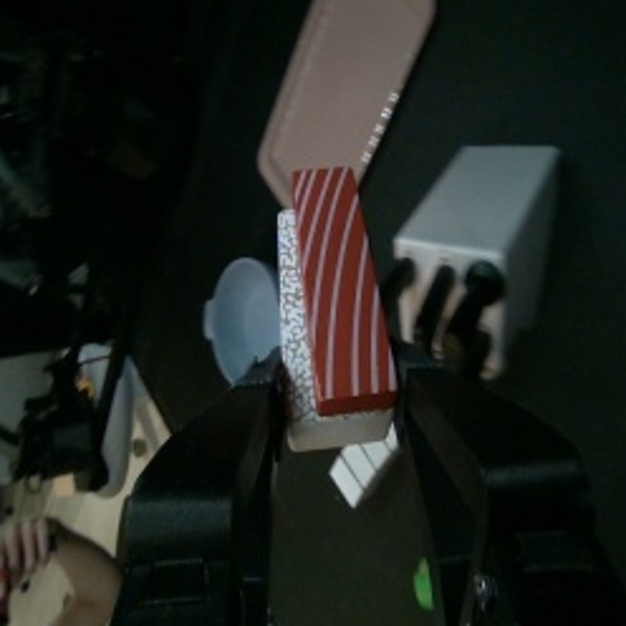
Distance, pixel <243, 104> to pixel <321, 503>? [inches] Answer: 16.1 inches
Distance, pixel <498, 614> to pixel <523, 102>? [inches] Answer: 13.4 inches
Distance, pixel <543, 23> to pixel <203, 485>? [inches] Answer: 14.8 inches
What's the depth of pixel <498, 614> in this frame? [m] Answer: 0.069 metres
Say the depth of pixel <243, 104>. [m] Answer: 0.555 metres
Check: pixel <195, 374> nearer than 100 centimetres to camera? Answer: yes
